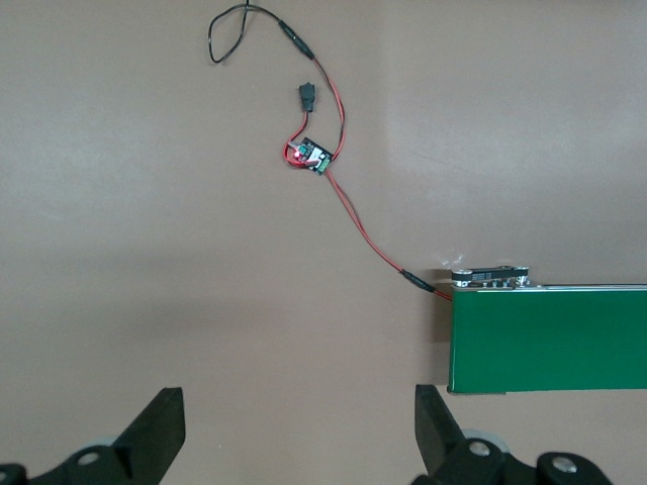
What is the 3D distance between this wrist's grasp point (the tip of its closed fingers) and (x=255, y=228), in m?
0.441

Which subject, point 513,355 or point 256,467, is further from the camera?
point 256,467

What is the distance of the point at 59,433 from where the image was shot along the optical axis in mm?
612

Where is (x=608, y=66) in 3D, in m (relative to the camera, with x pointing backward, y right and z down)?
(-0.572, 0.414, -0.266)

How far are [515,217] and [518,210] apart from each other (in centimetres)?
1.2

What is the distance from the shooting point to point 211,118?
1.843 ft

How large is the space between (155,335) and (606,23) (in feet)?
2.664

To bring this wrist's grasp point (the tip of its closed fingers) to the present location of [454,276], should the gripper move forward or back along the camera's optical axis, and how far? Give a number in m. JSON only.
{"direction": "forward", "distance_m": 0.380}

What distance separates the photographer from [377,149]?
57.6cm

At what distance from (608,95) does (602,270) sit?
265mm

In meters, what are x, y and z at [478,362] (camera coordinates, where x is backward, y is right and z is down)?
(-0.554, 0.216, 0.164)

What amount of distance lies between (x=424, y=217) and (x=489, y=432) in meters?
0.374

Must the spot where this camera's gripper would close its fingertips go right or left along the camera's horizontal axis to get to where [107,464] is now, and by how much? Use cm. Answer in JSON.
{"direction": "left", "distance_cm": 4.6}

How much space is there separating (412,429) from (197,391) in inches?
13.84

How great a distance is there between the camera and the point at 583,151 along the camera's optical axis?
587 mm

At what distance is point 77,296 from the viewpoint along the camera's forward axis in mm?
587

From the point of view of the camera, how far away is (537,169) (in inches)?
23.15

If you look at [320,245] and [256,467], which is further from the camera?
[256,467]

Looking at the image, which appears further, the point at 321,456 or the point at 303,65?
the point at 321,456

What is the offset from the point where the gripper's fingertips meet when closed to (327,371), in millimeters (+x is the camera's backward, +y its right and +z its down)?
(-453, 11, 134)

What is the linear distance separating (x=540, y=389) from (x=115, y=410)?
644mm

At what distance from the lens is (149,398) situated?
2.005 feet

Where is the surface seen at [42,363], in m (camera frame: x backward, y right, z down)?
(-0.597, -0.437, 0.179)

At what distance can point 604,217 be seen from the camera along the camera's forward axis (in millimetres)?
601

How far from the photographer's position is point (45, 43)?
1.771 feet
